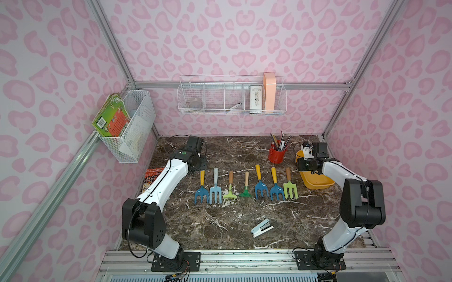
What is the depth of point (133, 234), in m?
0.450
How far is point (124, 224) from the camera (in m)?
0.449
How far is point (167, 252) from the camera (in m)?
0.587
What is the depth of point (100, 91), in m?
0.759
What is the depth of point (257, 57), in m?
0.887
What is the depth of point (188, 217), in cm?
87.7
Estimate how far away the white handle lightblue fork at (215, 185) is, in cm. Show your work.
Opposite edges: (215, 167), (215, 203)
Physical span ≈ 20.7 cm
Span in pixels = 203 - 167 = 36 px
Focal length ≈ 180 px
Depth = focal length × physical span / span in pixels = 180 × 20.7 / 36 = 103.5 cm
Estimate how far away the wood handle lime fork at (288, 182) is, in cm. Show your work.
Opposite edges: (286, 167), (291, 198)
Physical span ≈ 17.6 cm
Span in pixels = √((291 - 286)² + (198 - 167)²) = 31 px
Depth = focal length × physical span / span in pixels = 180 × 17.6 / 31 = 102.2 cm
